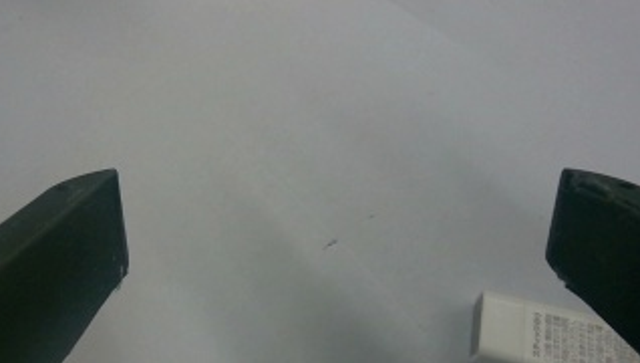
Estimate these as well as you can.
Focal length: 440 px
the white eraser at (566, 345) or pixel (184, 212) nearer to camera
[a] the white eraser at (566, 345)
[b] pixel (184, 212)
[a] the white eraser at (566, 345)

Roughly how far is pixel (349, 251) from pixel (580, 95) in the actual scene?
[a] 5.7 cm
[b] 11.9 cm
[b] 11.9 cm

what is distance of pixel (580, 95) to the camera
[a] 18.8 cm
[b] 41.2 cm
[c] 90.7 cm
[a] 18.8 cm

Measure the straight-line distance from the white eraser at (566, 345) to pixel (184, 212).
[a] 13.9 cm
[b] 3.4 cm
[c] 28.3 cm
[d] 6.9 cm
[a] 13.9 cm

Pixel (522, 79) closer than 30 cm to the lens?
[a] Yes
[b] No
[a] Yes

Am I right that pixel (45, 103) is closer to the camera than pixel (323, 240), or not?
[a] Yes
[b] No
[b] No

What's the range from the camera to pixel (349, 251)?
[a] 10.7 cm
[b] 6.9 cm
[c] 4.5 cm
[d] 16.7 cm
[d] 16.7 cm

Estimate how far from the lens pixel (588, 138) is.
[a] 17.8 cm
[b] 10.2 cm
[a] 17.8 cm

